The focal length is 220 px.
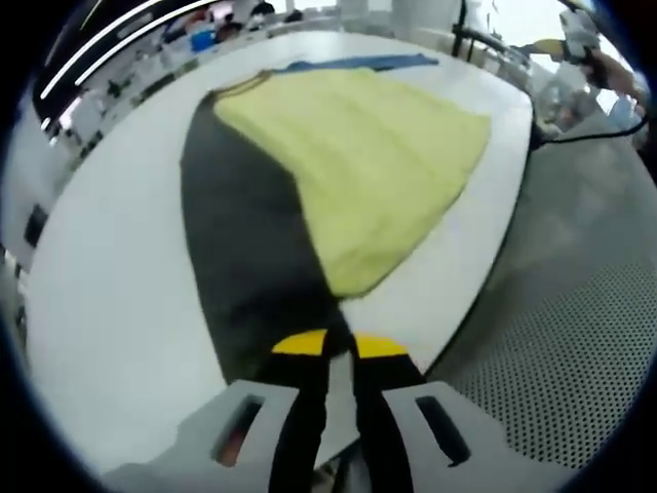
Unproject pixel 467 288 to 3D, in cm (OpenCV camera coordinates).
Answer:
(9.0, 3.3, 13.0)

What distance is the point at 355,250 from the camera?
142 mm

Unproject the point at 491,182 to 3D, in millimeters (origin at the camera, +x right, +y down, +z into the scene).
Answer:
(157, -60, 177)

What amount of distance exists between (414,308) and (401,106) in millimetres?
248

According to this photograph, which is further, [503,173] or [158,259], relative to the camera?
[503,173]

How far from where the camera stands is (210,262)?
0.460 feet

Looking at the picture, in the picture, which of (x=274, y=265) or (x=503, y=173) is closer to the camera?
(x=274, y=265)

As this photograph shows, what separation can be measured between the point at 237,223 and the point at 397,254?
11.9 centimetres

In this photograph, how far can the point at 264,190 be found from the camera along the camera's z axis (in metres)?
0.17

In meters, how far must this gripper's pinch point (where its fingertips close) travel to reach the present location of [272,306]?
0.04

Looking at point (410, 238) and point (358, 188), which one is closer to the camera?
point (410, 238)

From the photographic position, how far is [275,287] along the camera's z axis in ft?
0.43

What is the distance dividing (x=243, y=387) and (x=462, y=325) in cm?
13.6

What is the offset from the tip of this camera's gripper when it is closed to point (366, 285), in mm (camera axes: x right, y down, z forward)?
(21, -23, 8)

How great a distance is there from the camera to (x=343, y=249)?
142 mm

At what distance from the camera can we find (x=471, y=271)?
135mm

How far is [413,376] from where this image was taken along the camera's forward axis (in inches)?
2.70

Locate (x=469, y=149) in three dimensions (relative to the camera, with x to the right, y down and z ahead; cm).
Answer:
(14.9, -10.3, 19.8)

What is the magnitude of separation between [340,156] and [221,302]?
155mm

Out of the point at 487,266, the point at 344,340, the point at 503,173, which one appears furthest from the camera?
the point at 503,173

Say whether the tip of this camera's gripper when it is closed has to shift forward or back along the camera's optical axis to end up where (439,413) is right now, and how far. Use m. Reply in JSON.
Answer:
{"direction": "back", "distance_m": 0.075}

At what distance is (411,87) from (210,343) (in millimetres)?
409

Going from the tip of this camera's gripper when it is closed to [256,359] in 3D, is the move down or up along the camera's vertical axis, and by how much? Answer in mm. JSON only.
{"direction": "down", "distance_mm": 21}

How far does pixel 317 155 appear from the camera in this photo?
0.620 ft

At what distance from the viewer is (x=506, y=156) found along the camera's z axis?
20.0 centimetres

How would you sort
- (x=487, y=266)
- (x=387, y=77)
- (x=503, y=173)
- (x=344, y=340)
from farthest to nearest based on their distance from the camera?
1. (x=387, y=77)
2. (x=503, y=173)
3. (x=487, y=266)
4. (x=344, y=340)

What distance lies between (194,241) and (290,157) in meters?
0.11
